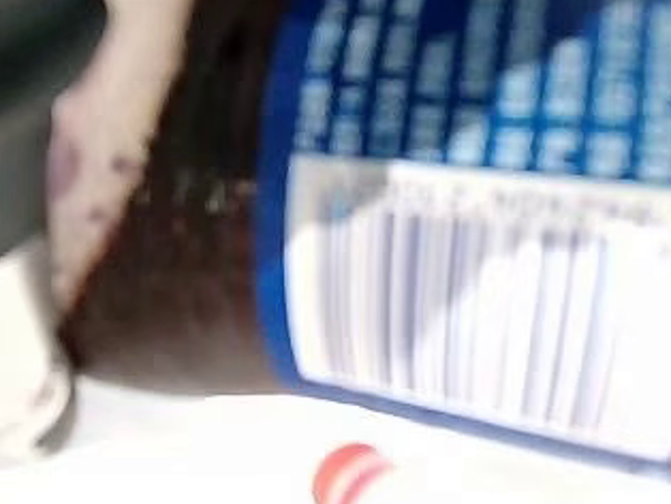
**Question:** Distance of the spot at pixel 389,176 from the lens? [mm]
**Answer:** ~68 millimeters

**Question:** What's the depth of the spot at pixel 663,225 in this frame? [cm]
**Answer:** ~6.7 centimeters

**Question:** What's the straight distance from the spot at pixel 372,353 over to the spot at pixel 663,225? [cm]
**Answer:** ~3.1 centimeters

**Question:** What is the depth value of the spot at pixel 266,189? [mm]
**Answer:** ~74 millimeters

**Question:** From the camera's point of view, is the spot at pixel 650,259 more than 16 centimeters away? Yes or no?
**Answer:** No

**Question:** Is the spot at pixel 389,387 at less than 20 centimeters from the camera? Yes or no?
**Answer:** Yes

